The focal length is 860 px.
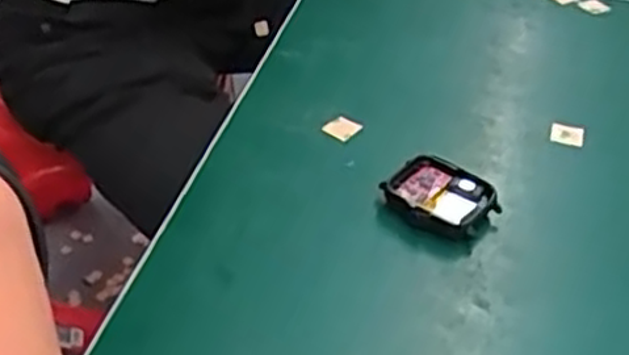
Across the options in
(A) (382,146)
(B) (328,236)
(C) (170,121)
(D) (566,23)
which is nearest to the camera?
(B) (328,236)

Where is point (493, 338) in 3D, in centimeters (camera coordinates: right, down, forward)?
(6.9, 6.2, 35.3)

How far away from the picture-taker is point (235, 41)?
92.0cm

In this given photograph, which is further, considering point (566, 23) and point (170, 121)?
point (170, 121)

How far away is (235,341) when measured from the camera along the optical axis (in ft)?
1.134

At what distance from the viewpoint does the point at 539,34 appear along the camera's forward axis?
540mm

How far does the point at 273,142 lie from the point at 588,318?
17.2 cm

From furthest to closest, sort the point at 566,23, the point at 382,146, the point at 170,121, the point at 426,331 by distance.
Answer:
the point at 170,121 → the point at 566,23 → the point at 382,146 → the point at 426,331

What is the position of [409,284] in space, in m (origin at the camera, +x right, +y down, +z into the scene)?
(0.039, 0.045, 0.375)

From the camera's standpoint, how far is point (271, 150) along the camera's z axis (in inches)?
17.45

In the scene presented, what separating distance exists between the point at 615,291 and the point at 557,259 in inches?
1.04

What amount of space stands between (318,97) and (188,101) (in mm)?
347

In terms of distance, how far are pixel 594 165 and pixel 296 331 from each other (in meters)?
0.182

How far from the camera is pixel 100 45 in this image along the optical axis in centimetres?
78.3

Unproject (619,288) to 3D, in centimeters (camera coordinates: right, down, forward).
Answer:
(12.5, 4.5, 37.5)

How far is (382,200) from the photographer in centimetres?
40.9

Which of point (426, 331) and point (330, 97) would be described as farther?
point (330, 97)

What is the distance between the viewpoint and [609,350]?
1.151 feet

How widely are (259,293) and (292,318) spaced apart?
0.019m

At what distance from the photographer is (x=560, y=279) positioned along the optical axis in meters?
0.380

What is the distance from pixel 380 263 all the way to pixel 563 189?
105mm

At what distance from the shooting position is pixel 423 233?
1.294 ft

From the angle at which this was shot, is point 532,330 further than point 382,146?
No
